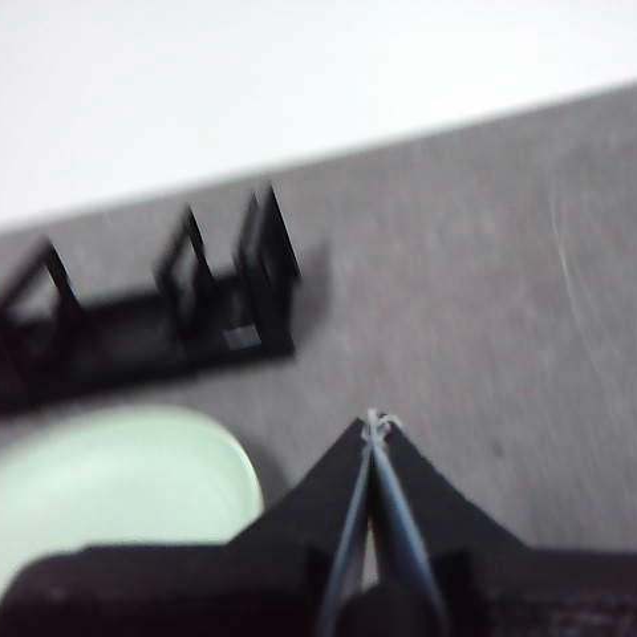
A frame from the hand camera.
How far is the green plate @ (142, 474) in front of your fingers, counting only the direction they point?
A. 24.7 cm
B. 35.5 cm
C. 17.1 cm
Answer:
C
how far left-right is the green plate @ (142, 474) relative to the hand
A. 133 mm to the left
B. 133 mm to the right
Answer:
A
